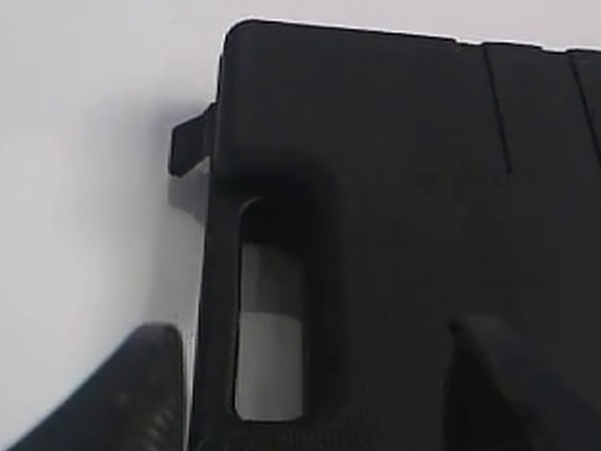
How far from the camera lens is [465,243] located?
342mm

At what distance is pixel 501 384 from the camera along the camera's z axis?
0.325ft

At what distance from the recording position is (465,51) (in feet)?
1.343

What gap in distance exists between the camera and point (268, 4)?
1.621 ft

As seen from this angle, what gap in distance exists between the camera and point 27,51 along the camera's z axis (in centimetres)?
45.1

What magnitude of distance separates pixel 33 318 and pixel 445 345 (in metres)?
0.157

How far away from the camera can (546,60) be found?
413 mm

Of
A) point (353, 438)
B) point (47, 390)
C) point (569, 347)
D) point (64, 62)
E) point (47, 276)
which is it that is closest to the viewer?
point (353, 438)

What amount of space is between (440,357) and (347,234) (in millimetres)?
55

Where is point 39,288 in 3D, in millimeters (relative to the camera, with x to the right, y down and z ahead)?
(-101, 24, 372)

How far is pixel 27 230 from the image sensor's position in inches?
15.28

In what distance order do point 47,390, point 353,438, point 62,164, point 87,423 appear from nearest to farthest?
point 87,423
point 353,438
point 47,390
point 62,164

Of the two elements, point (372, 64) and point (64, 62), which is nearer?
point (372, 64)

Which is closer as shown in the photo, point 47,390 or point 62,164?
point 47,390

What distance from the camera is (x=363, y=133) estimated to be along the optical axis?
0.369m

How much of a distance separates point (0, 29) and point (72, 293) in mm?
159

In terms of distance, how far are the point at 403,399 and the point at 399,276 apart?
0.154ft

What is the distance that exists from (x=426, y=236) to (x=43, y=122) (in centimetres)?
18.8

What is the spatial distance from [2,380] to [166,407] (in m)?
0.264

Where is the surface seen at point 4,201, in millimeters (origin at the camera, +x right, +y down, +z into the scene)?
(-123, -10, 396)

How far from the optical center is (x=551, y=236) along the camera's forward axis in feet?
1.153

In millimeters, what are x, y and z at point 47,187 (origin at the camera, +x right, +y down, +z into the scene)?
(-107, -16, 403)

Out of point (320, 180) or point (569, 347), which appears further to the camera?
point (320, 180)
